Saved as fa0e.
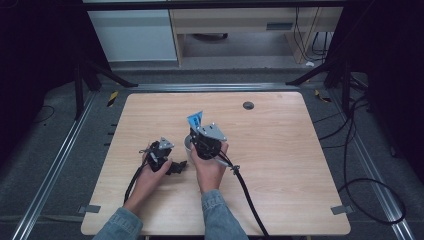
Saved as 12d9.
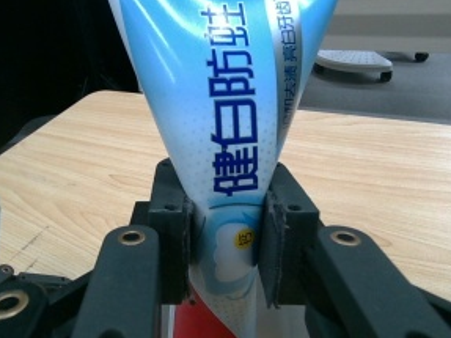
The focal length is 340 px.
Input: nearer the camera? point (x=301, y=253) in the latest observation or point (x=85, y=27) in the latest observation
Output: point (x=301, y=253) in the latest observation
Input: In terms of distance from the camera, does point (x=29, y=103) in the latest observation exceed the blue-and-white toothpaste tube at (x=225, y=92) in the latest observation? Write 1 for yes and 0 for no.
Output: 1
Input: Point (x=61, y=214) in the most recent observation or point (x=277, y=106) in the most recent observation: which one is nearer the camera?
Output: point (x=277, y=106) in the most recent observation
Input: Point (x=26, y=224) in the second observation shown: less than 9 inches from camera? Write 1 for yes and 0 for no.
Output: 0
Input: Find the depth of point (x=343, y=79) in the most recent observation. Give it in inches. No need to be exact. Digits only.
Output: 74
